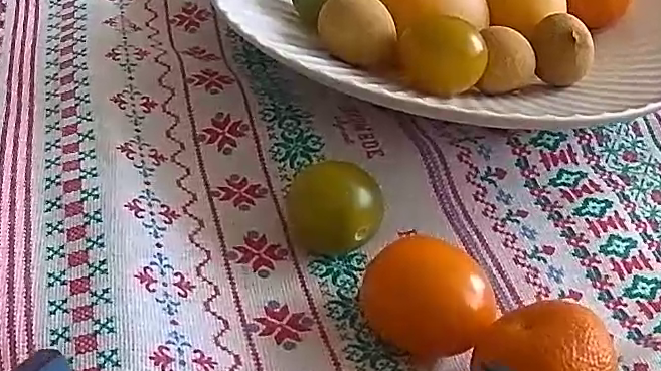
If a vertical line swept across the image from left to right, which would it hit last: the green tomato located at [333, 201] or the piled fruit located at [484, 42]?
the piled fruit

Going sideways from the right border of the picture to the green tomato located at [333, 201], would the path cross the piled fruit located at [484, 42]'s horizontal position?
yes

